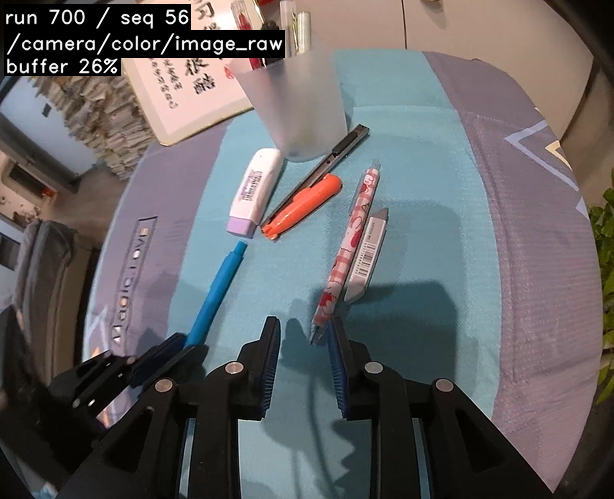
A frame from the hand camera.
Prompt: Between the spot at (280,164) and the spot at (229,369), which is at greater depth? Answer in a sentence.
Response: As for the spot at (280,164) and the spot at (229,369), the farther away is the spot at (280,164).

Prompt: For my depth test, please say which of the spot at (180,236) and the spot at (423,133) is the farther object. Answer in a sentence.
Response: When the spot at (180,236) and the spot at (423,133) are compared by camera distance, the farther is the spot at (180,236).

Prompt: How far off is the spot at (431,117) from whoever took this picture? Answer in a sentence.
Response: The camera sees the spot at (431,117) at a depth of 17.4 centimeters.

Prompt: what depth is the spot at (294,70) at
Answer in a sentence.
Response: Measured from the camera, the spot at (294,70) is 10.9 centimeters away.

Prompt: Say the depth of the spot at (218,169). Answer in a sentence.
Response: The distance from the camera to the spot at (218,169) is 21.8 centimeters.

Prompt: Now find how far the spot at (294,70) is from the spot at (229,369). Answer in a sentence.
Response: The spot at (229,369) and the spot at (294,70) are 16.0 centimeters apart.

